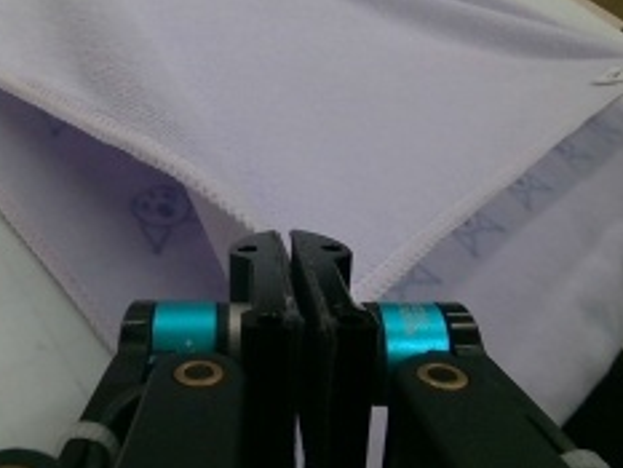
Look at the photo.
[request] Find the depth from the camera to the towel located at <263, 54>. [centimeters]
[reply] 26.4 centimeters.
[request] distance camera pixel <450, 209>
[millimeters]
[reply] 224 millimeters.
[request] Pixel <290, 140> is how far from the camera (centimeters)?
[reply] 23.0 centimeters.
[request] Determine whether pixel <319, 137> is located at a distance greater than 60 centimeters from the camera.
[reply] No.
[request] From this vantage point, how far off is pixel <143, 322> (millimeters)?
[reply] 82 millimeters.
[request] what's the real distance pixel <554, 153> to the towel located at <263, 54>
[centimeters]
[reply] 16.0 centimeters.
